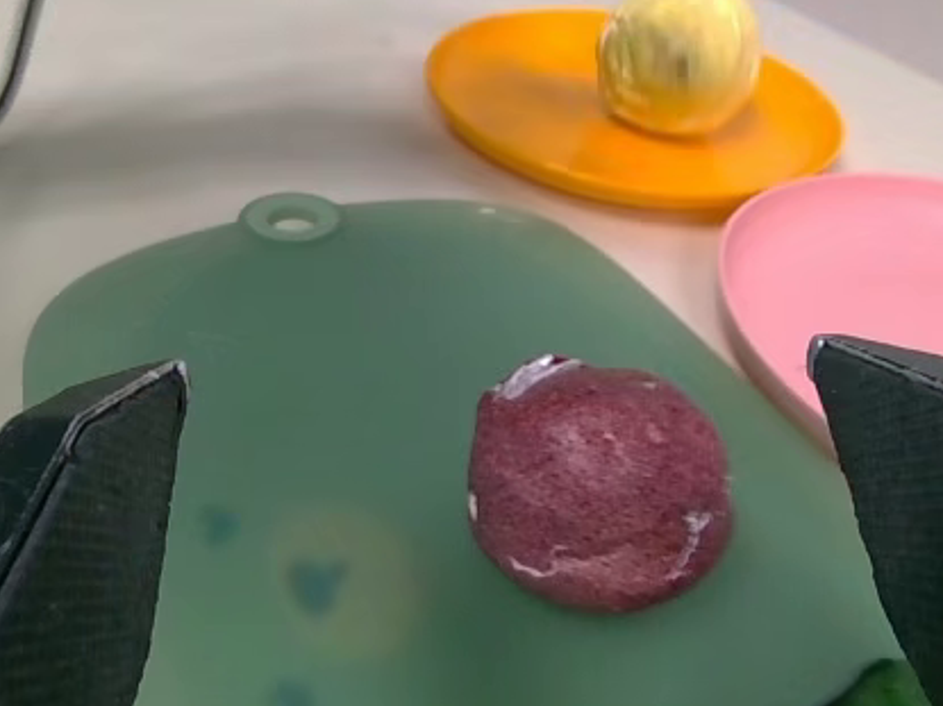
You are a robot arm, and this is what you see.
A gripper closing on the dark red ball needs an opening of about 6.1 centimeters.
